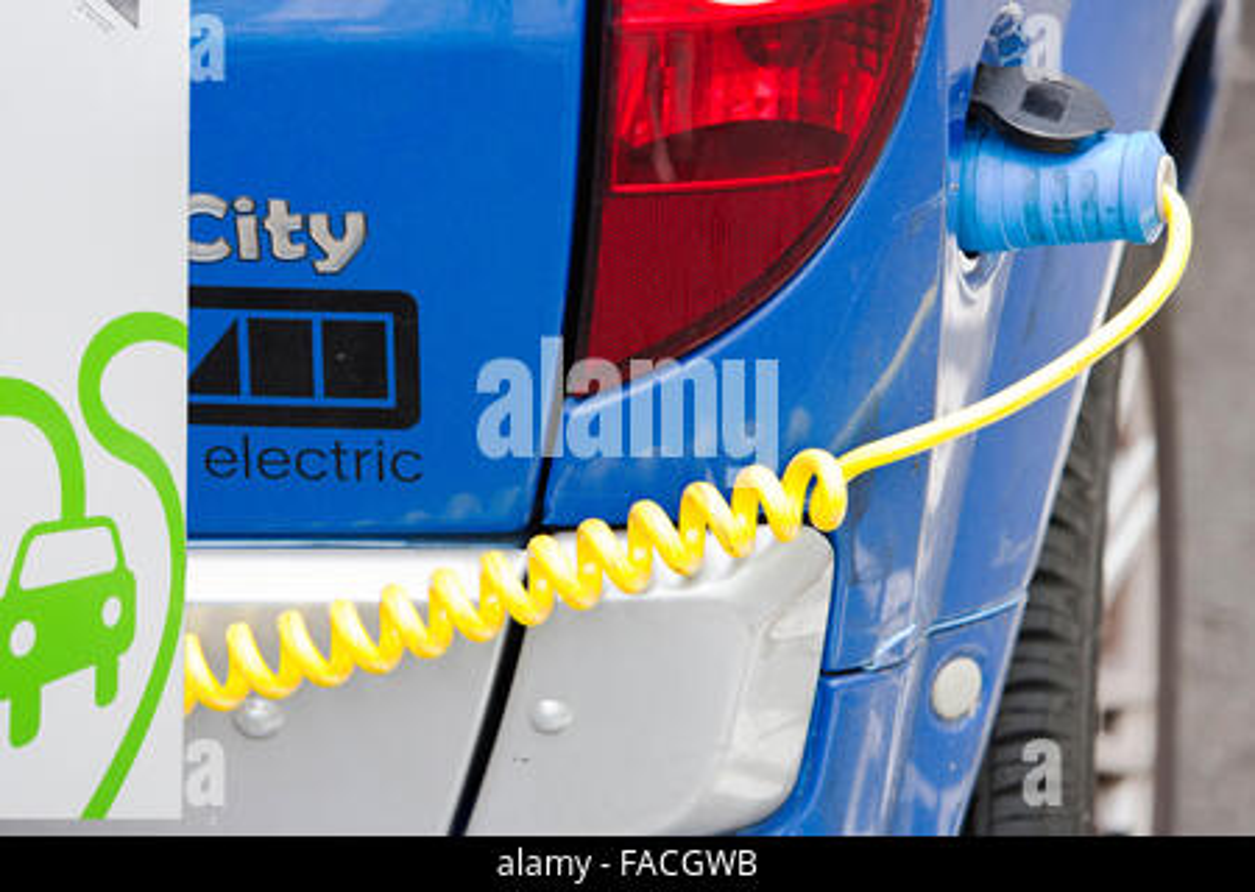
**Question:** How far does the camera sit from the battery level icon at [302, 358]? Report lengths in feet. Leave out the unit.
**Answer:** 5.1

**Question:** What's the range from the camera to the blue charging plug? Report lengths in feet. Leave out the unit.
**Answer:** 5.3

